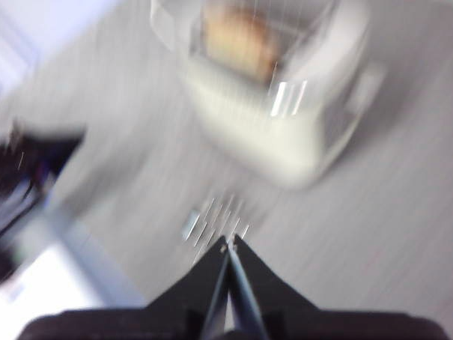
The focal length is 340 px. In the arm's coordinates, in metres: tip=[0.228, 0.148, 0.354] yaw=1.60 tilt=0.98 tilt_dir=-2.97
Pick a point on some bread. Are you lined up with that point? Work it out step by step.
Bread: at (239, 42)
Going straight down, the gripper lands: below the image
Error right in the image ≈ -0.021 m
Error up in the image ≈ 0.349 m
Image right, in the arm's axes = (cos(yaw), sin(yaw)) = (cos(1.60), sin(1.60)) = (-0.029, 1.000)
Image up, in the arm's axes = (-sin(yaw), cos(yaw)) = (-1.000, -0.029)
Move = error right × image right + error up × image up = -0.021 × (-0.029, 1.000) + 0.349 × (-1.000, -0.029) = (-0.348, -0.031) m
Target = tip + move = (0.228, 0.148) + (-0.348, -0.031) = (-0.120, 0.117) m
Distance to move = √((-0.348)² + (-0.031)²) = 0.349 m
Lined up (within 0.02 m)? 0.349 ≥ 0.02, so no
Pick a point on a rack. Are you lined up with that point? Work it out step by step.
Rack: at (216, 213)
Going straight down, the gripper lands: below the image
Error right in the image ≈ -0.095 m
Error up in the image ≈ 0.212 m
Image right, in the arm's axes = (cos(yaw), sin(yaw)) = (cos(1.60), sin(1.60)) = (-0.029, 1.000)
Image up, in the arm's axes = (-sin(yaw), cos(yaw)) = (-1.000, -0.029)
Move = error right × image right + error up × image up = -0.095 × (-0.029, 1.000) + 0.212 × (-1.000, -0.029) = (-0.209, -0.101) m
Target = tip + move = (0.228, 0.148) + (-0.209, -0.101) = (0.019, 0.047) m
Distance to move = √((-0.209)² + (-0.101)²) = 0.232 m
Lined up (within 0.02 m)? 0.232 ≥ 0.02, so no
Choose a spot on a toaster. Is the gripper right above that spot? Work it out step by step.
Toaster: at (284, 112)
Going straight down, the gripper lands: below the image
Error right in the image ≈ 0.026 m
Error up in the image ≈ 0.243 m
Image right, in the arm's axes = (cos(yaw), sin(yaw)) = (cos(1.60), sin(1.60)) = (-0.029, 1.000)
Image up, in the arm's axes = (-sin(yaw), cos(yaw)) = (-1.000, -0.029)
Move = error right × image right + error up × image up = 0.026 × (-0.029, 1.000) + 0.243 × (-1.000, -0.029) = (-0.244, 0.019) m
Target = tip + move = (0.228, 0.148) + (-0.244, 0.019) = (-0.016, 0.167) m
Distance to move = √((-0.244)² + 0.019²) = 0.245 m
Lined up (within 0.02 m)? 0.245 ≥ 0.02, so no
